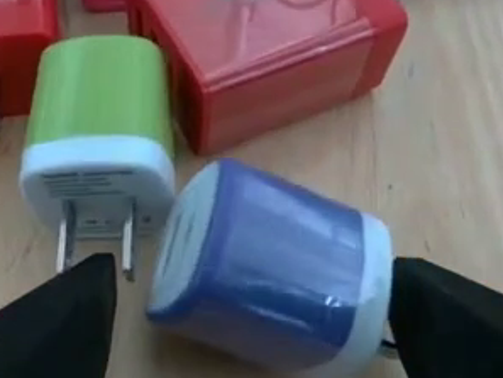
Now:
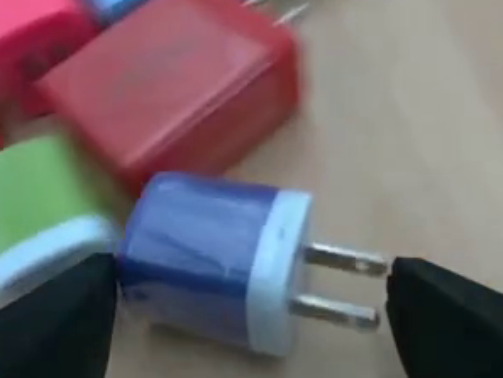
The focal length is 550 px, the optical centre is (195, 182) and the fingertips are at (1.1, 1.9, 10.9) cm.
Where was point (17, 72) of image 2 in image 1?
out of view
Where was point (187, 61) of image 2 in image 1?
[289, 2]
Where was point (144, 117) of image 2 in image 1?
[233, 42]
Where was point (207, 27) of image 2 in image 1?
out of view
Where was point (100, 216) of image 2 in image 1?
[165, 147]
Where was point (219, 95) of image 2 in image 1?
[315, 44]
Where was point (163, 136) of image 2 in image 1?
[250, 65]
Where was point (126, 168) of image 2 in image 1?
[201, 87]
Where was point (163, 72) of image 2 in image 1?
[262, 4]
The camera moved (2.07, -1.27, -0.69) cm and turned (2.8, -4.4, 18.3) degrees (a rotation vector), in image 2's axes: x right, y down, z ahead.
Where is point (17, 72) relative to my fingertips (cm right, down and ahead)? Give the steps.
In image 1: out of view, so can't triangulate
Depth by eye ~ 15.7 cm
Right of the camera = (x - centre x) * depth / focal length = (17 - 195) * 15.7 / 550 = -5.1 cm
Down from the camera = (y - centre y) * depth / focal length = (72 - 182) * 15.7 / 550 = -3.1 cm
From the fingertips = (right, down, depth) - fingertips = (-5.1, -3.1, 15.7) - (1.1, 1.9, 10.9) = (-6.2, -5.0, 4.8) cm
Would the fingertips close on that exact spot? no
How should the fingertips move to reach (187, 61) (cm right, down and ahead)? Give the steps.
In image 1: (289, 2)
Lens distortion: small
Corrected for the turn = (289, 2) rotated by (-2.8, 4.4, -18.3) degrees = (273, 2)
Disparity in x = 273 - 187 = 86 px
Pixels from centre = 273 - 195 = 78 px
Depth = (focal length * move right - pixels from centre * move ahead) / disparity = (550 * 2.07 - 78 * (-0.69)) / 86 = (1138.5 - (-53.82)) / 86 = 1192.32 / 86 = 13.9 cm
Right of the camera = (x - centre x) * depth / focal length = (187 - 195) * 13.9 / 550 = -0.2 cm
Down from the camera = (y - centre y) * depth / focal length = (61 - 182) * 13.9 / 550 = -3.1 cm
From the fingertips = (right, down, depth) - fingertips = (-0.2, -3.1, 13.9) - (1.1, 1.9, 10.9) = (-1.3, -5.0, 3.0) cm
Would the fingertips close on that exact spot? no
